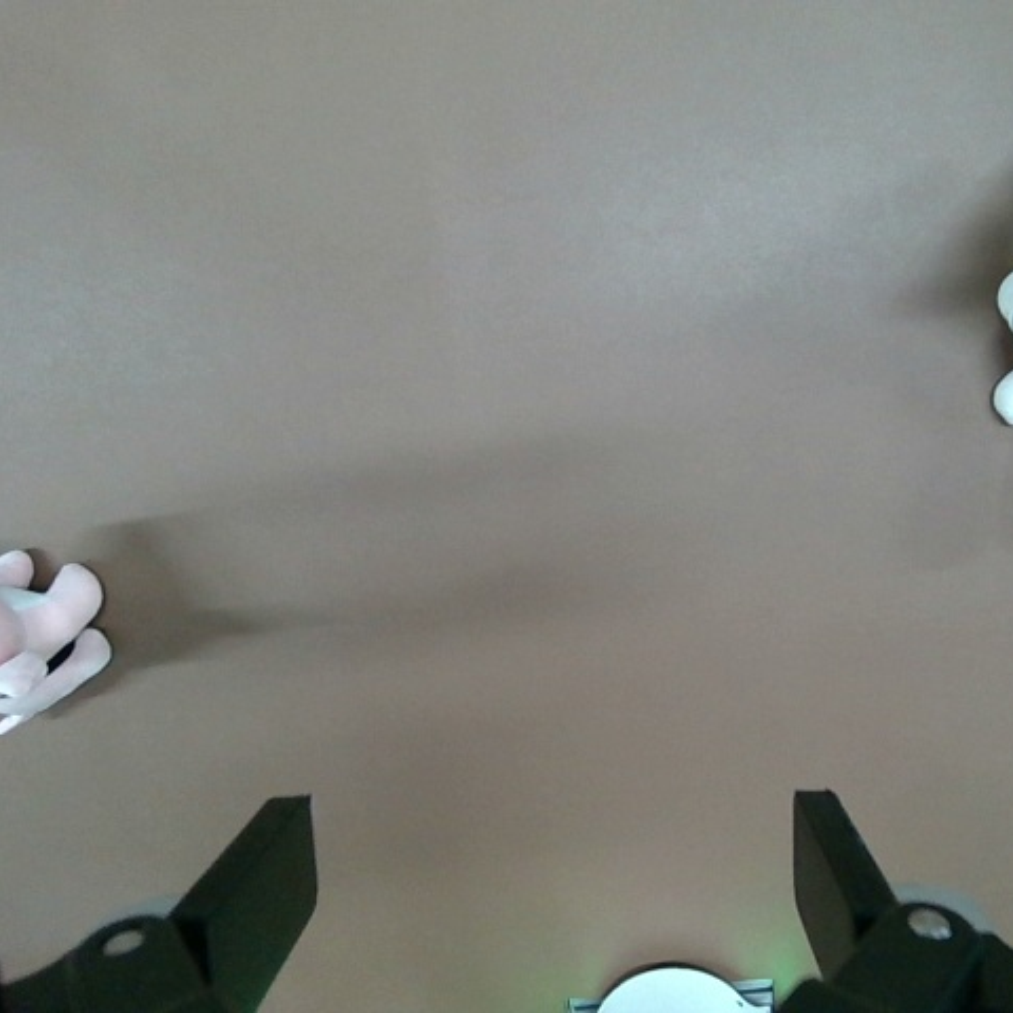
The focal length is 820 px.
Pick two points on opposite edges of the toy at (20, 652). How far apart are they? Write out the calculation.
True span ≈ 13.2 cm
Opposite edges: (20, 551), (20, 722)
Span in the image = 722 − 551 = 171 px
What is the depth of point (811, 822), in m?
0.14
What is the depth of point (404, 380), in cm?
60.7
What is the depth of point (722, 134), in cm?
56.4
